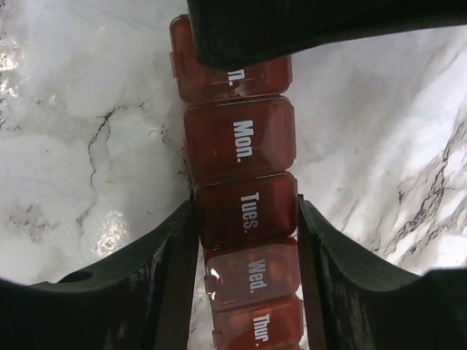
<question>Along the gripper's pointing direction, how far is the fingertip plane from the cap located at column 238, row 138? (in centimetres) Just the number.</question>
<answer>0.8</answer>
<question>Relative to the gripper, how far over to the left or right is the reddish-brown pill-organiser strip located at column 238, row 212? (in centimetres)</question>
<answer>left by 0.3</answer>
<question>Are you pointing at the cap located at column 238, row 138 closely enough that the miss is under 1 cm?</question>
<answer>No.</answer>
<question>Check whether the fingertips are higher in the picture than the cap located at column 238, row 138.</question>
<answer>No.</answer>
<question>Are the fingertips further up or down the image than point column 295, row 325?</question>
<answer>Up.</answer>
